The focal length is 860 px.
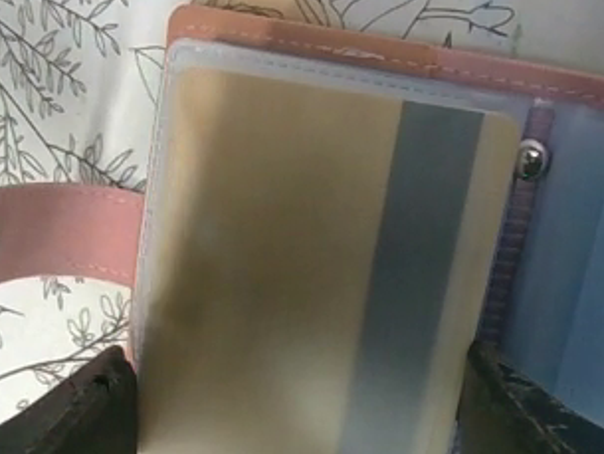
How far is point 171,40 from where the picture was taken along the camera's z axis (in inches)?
7.16

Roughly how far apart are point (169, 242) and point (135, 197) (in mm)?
44

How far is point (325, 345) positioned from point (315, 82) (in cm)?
4.4

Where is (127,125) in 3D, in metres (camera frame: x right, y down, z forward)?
(-0.038, -0.022, 0.189)

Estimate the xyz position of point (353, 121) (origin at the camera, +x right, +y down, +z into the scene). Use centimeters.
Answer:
(0.8, -1.7, 13.9)

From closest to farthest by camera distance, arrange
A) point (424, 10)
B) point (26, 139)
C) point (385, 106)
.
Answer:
point (385, 106), point (424, 10), point (26, 139)

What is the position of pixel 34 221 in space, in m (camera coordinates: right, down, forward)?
(-0.051, -0.001, 0.164)

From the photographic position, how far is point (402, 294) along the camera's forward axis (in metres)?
0.14

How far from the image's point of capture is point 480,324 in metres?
0.14

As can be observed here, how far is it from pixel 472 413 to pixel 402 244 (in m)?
0.03

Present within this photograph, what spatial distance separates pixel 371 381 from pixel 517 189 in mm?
40

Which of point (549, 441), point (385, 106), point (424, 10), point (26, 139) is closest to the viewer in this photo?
point (549, 441)

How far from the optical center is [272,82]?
0.14 m

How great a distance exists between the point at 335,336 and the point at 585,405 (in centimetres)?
4.3

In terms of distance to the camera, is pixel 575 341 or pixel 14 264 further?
pixel 14 264

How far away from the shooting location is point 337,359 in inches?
5.65

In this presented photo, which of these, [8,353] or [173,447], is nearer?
[173,447]

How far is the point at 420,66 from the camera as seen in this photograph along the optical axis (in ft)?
0.52

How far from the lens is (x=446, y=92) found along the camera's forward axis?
0.14 m

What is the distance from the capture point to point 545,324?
0.14m

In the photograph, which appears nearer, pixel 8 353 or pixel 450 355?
pixel 450 355

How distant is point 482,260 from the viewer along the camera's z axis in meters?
0.14

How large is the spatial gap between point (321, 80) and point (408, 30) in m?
0.03
